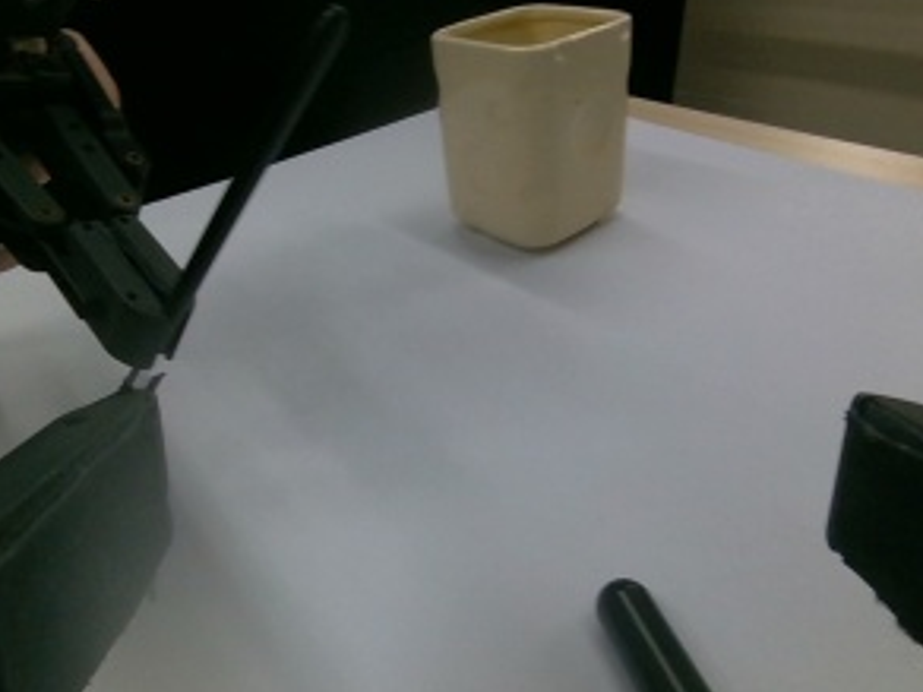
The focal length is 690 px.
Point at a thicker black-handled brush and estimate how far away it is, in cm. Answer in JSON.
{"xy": [668, 661], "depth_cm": 17.3}
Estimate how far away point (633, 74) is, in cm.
124.5
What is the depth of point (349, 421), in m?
0.286
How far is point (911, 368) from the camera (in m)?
0.269
